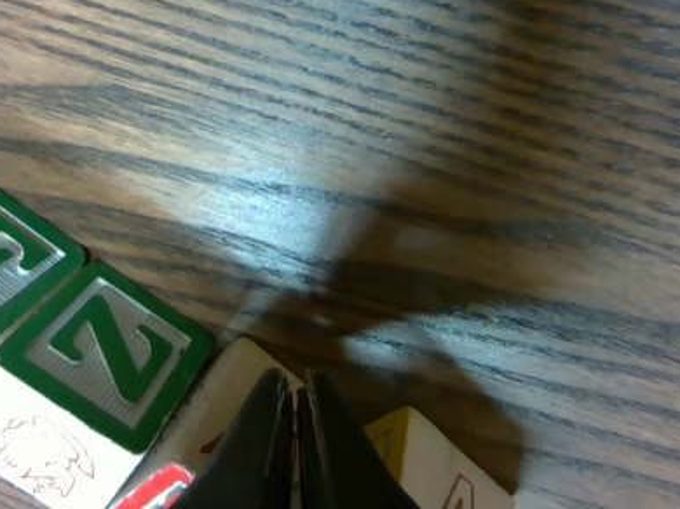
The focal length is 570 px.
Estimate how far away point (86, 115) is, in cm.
10.0
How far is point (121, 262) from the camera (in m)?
0.114
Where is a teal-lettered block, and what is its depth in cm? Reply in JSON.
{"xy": [100, 361], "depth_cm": 9.9}
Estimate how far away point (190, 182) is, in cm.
10.0
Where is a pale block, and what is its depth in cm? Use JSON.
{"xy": [445, 483], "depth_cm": 10.1}
